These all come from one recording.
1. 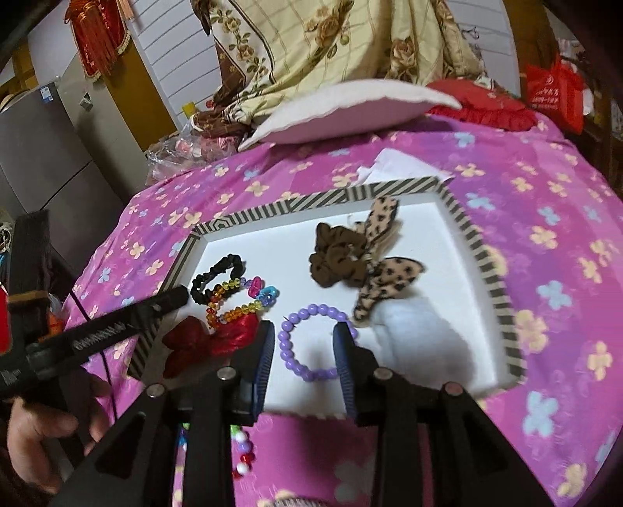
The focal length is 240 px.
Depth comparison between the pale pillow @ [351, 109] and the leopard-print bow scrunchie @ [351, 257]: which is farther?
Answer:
The pale pillow
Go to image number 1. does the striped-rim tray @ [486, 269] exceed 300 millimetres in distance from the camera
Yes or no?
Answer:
No
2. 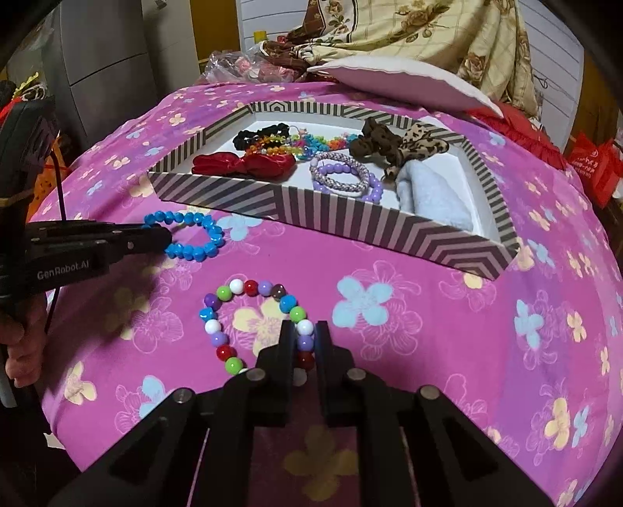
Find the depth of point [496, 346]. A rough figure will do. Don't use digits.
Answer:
One hundred twelve millimetres
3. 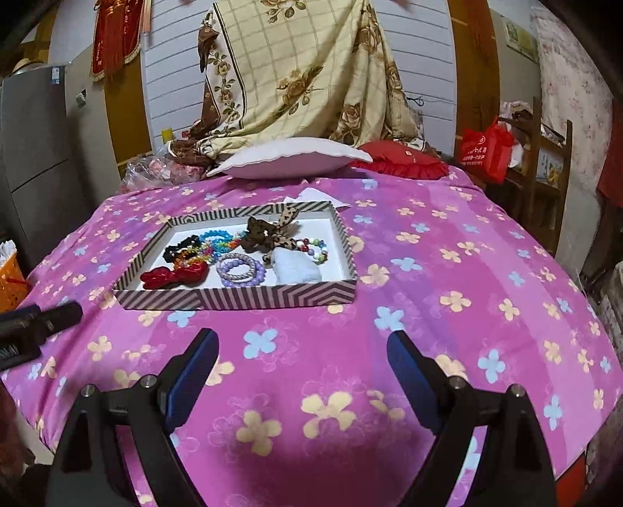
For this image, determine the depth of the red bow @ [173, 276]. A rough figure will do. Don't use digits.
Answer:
Three hundred one millimetres
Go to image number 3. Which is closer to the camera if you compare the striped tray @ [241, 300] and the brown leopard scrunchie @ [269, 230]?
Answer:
The striped tray
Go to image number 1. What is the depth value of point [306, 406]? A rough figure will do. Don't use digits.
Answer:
One hundred fifty-four millimetres
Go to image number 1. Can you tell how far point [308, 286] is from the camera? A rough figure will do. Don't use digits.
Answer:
Two hundred twenty-seven millimetres
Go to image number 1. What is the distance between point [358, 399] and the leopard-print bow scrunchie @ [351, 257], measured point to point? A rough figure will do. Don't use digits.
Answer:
One hundred forty-one millimetres
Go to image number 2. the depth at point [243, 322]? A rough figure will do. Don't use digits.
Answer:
One hundred thirty-four millimetres
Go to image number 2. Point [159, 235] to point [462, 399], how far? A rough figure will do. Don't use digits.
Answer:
Two hundred twenty-nine millimetres
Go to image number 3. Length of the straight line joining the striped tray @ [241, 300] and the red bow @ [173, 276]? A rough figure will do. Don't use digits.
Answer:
One hundred twenty-two millimetres
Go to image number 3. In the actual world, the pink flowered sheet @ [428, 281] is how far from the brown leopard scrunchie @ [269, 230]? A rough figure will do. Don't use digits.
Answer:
Two hundred forty-seven millimetres
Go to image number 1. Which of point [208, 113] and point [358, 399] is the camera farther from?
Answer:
Point [208, 113]
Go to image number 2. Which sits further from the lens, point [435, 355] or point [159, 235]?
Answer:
Point [159, 235]
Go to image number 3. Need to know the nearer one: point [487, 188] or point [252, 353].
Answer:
Point [252, 353]
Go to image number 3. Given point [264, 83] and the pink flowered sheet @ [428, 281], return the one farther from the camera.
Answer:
Point [264, 83]
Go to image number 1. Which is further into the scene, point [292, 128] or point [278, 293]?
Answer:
Point [292, 128]
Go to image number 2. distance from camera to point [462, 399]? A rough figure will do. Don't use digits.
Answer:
Ninety-seven millimetres
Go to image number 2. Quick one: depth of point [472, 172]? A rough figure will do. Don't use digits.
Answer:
Two hundred eleven millimetres
